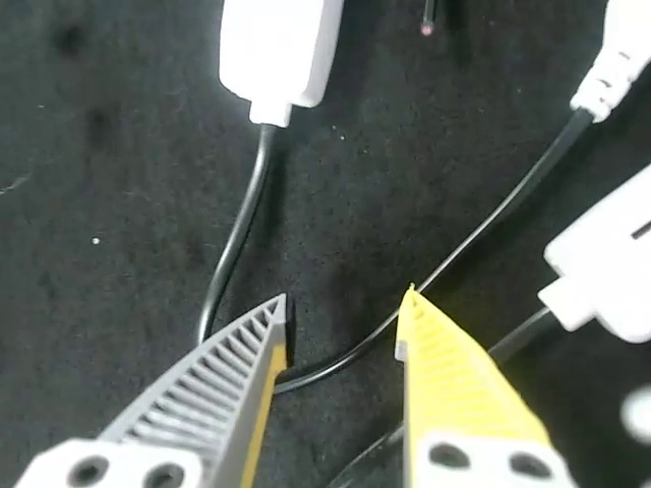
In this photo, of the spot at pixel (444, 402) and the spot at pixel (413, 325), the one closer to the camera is the spot at pixel (444, 402).
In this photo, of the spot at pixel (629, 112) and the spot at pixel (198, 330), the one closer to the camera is the spot at pixel (629, 112).
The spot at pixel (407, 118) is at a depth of 0.136m.
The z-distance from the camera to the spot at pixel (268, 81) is 0.133m.
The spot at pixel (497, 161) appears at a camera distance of 0.129m.
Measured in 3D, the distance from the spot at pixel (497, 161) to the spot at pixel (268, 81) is 0.068m.
